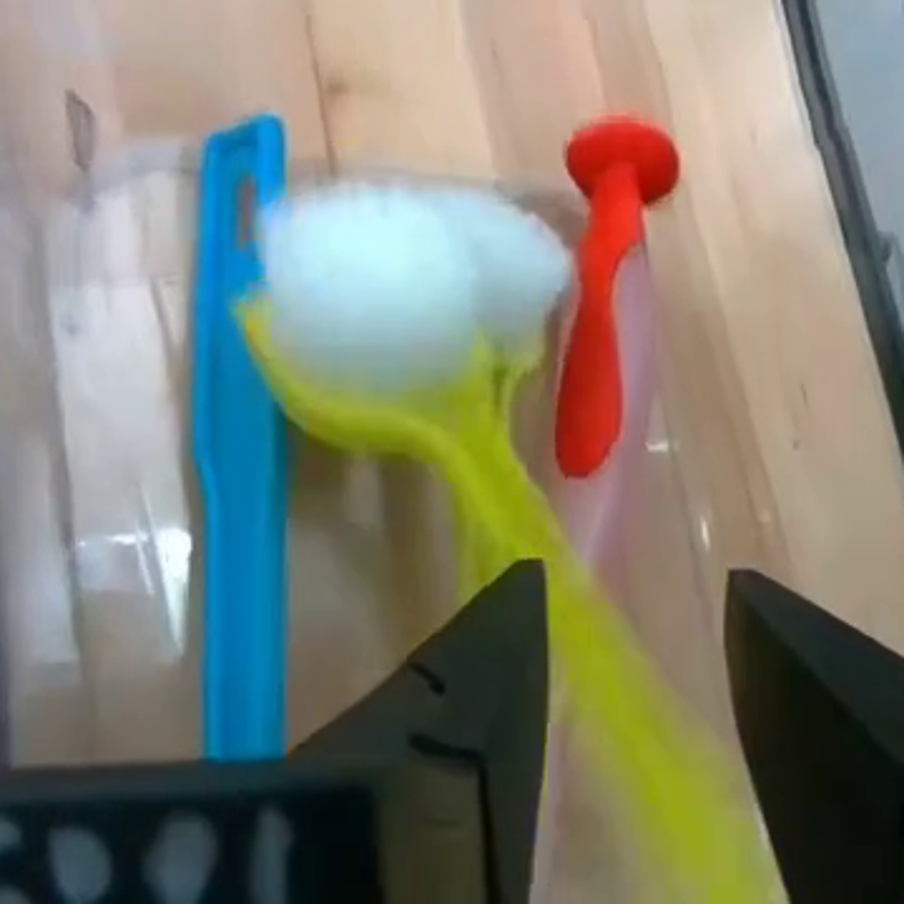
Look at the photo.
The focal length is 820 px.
To keep a tool well away from the yellow-green brush seen at (392, 277), on which side of the blue brush seen at (242, 503) should it wait, right or left in the image?
Answer:
left
Does dragging the blue brush seen at (242, 503) leftward take it away from the middle of the image?
Answer:
yes
Should a hand pushing the yellow-green brush seen at (392, 277) toward the gripper rest on its left side, camera's view?
Answer:
yes
